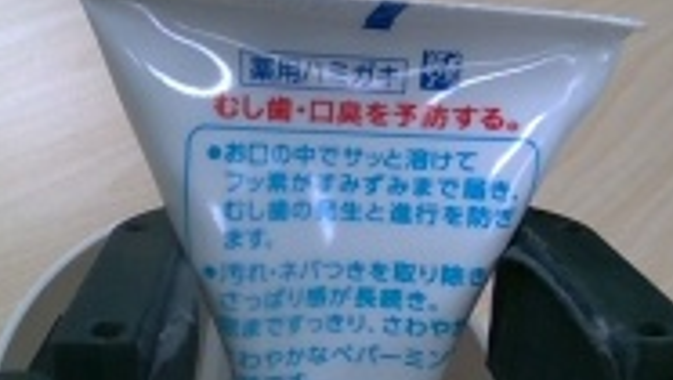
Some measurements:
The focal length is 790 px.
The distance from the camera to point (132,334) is 7.0 cm.
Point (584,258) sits 8.9 cm from the camera.
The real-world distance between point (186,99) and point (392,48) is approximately 2.3 cm.
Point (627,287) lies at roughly 8.3 cm from the camera.
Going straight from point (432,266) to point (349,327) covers 1.1 cm.
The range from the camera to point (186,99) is 8.4 cm.
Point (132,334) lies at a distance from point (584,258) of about 5.0 cm.
